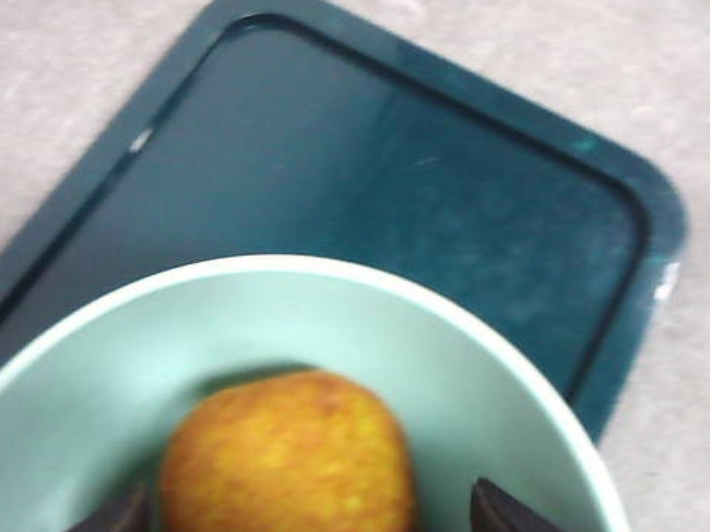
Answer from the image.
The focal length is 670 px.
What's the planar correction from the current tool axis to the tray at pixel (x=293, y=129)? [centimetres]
You'd move 0.7 centimetres left and 6.0 centimetres up.

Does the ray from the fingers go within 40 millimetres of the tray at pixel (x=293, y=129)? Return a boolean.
false

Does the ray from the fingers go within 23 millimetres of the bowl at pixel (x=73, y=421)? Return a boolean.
false

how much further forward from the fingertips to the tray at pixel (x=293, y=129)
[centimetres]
Approx. 11.3 centimetres.

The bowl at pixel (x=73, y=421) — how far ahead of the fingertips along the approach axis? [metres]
It's 0.017 metres.

